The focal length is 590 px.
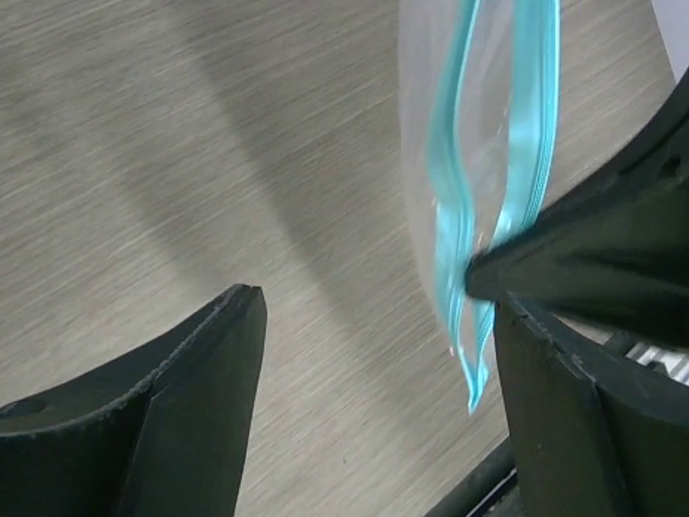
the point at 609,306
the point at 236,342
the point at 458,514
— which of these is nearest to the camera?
the point at 236,342

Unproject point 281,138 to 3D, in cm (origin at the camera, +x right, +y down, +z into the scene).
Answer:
(-4.0, -7.6, 37.3)

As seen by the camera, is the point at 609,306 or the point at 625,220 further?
the point at 609,306

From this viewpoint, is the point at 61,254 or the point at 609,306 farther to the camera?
the point at 61,254

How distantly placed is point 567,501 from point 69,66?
325mm

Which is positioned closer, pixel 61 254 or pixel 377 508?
pixel 61 254

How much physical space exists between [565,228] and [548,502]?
0.345ft

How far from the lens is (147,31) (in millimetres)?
334

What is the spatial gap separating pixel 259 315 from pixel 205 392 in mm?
45

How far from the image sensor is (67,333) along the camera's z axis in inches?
12.92

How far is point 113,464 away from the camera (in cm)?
7.1

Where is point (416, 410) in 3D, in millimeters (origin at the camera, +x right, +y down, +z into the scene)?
(54, 112, 432)

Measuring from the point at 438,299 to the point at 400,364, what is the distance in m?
0.209

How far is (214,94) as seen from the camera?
353 mm

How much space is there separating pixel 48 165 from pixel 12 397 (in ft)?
0.402

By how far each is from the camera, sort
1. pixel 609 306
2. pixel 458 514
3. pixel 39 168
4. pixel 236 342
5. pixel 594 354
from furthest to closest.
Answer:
pixel 458 514
pixel 39 168
pixel 609 306
pixel 236 342
pixel 594 354

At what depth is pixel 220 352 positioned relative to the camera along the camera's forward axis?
0.113m

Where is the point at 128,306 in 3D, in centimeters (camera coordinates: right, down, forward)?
(-12.1, 2.7, 34.0)

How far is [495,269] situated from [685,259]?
0.061m

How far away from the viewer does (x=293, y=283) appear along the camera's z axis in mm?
383

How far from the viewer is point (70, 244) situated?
32.6 cm

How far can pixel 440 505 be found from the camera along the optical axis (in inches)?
17.72

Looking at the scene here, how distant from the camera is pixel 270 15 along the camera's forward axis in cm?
36.4
